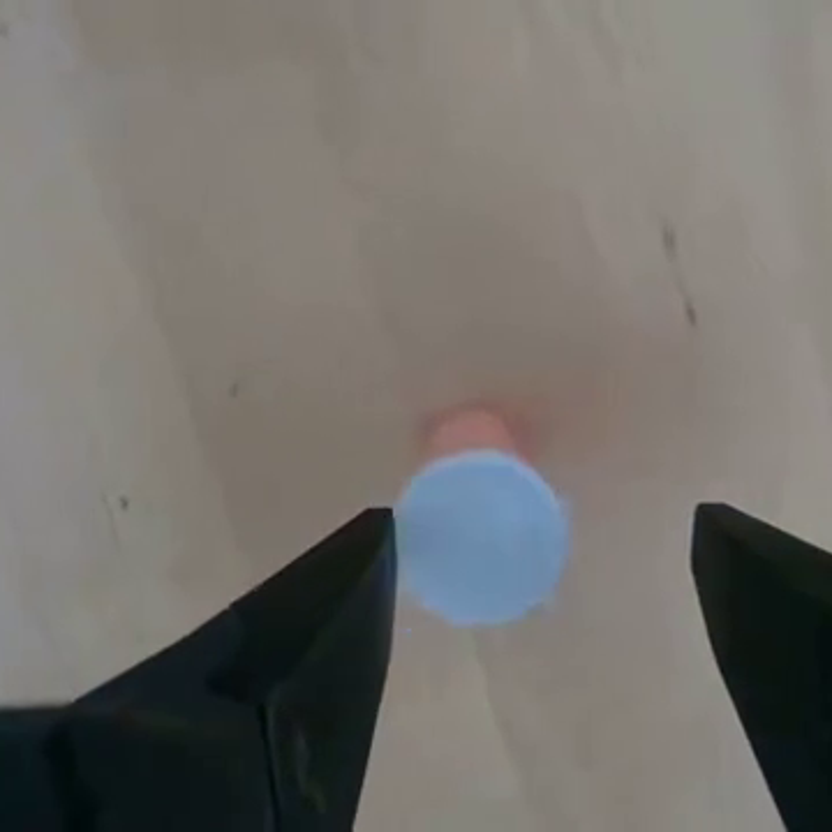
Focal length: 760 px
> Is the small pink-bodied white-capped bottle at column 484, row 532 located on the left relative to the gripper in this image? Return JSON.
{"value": true}
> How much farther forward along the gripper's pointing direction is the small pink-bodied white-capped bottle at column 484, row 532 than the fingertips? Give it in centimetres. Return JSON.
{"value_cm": 1}
